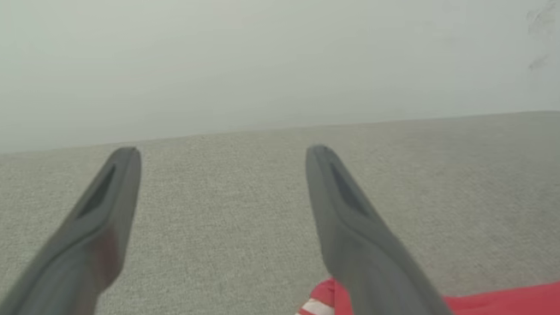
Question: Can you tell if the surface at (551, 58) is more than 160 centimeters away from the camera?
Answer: no

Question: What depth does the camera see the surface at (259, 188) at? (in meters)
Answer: 0.39 meters

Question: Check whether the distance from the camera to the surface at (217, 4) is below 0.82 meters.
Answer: yes

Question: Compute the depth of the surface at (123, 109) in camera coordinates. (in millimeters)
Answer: 647 millimeters

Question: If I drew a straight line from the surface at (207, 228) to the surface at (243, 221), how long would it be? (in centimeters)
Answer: 3 centimeters

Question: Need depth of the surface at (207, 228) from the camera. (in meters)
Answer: 0.34 meters

